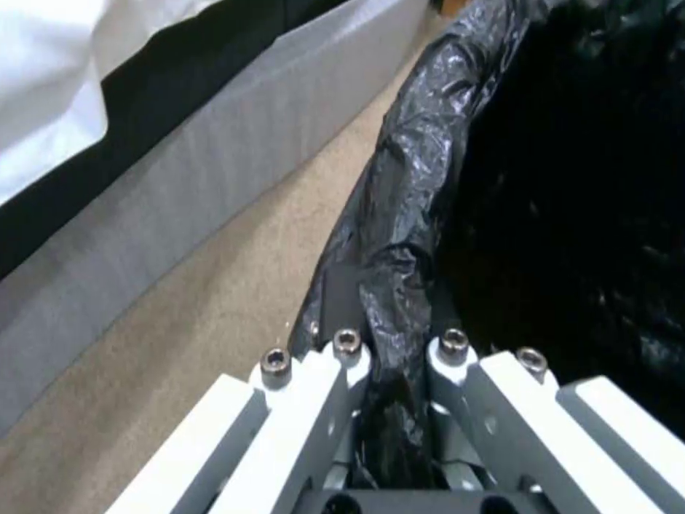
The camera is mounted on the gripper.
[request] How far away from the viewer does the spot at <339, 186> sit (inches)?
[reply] Roughly 25.9 in from the viewpoint.
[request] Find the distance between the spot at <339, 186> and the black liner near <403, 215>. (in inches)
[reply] About 21.5 in, straight-line.
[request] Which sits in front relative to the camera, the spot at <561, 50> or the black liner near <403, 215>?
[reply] The black liner near <403, 215>.
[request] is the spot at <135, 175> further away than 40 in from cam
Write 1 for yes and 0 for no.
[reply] 0
